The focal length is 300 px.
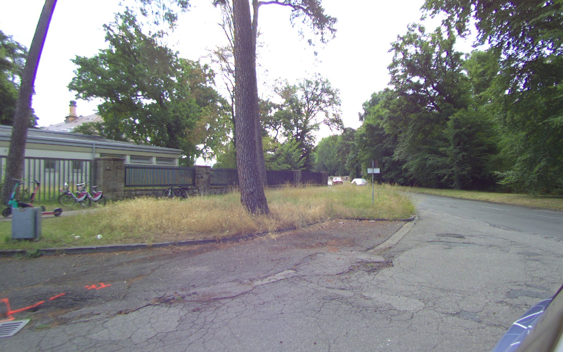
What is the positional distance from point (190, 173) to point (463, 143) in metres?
25.8

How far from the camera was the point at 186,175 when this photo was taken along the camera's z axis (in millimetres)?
20110

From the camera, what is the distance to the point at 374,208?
39.8 ft

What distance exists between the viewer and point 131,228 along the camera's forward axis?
7.57 m

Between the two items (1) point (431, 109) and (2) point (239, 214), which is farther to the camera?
(1) point (431, 109)

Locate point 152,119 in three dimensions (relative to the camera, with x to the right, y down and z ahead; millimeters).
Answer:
(-12261, -5191, 28598)

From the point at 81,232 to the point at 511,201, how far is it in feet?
74.5

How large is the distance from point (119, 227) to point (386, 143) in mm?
45903

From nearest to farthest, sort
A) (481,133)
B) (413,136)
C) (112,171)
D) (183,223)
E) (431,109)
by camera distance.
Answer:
(183,223) < (112,171) < (481,133) < (413,136) < (431,109)

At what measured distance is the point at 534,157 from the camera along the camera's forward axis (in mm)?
20583

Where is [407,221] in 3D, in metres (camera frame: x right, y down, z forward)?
(4.62, 1.61, 11.08)

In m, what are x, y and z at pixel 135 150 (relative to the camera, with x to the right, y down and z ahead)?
(-12.65, -2.13, 26.00)

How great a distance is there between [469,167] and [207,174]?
24.0 metres

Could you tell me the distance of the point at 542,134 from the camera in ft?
70.5

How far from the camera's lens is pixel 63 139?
21608 millimetres

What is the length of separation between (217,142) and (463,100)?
27422mm

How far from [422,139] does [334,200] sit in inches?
1212

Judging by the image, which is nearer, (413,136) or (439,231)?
(439,231)

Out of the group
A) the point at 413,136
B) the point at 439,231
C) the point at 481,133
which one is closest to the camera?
the point at 439,231

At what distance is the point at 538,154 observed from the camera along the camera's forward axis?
20.2 m

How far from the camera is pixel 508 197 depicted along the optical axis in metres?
20.7

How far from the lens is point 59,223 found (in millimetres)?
8620

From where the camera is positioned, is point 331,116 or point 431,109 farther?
point 331,116
